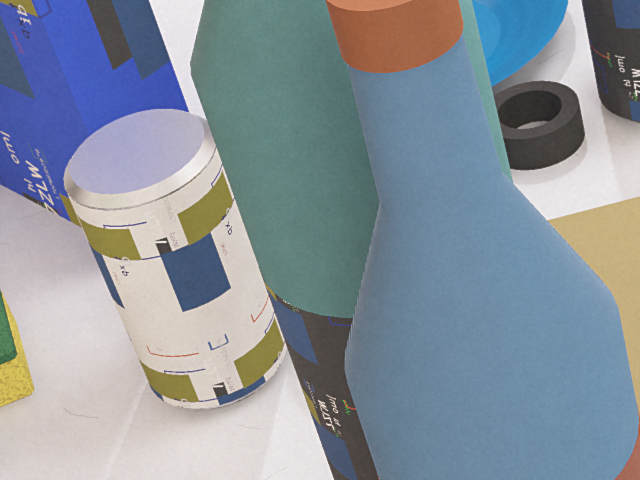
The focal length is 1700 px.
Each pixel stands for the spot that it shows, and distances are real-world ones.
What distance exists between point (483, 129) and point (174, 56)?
1.986ft

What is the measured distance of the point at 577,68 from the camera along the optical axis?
885mm

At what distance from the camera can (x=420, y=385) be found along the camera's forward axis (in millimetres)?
434

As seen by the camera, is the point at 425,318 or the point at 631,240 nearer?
the point at 425,318

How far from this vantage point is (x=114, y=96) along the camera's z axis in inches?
31.79

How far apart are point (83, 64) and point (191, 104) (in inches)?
6.62

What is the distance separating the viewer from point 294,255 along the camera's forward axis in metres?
0.52

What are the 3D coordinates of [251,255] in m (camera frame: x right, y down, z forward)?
(-0.029, 0.007, 0.726)

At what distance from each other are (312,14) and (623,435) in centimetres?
14.4

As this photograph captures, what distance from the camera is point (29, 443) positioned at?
0.76 m

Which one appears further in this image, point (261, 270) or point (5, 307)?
point (5, 307)

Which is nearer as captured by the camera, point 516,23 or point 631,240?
point 631,240

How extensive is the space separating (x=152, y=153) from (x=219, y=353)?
93mm

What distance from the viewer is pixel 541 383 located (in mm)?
430

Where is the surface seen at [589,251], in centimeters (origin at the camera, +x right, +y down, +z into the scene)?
(11.2, 0.5, 70.8)

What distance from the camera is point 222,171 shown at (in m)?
0.70

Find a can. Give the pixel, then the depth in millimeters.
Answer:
(176, 258), 694 millimeters

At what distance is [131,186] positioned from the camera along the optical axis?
680 mm
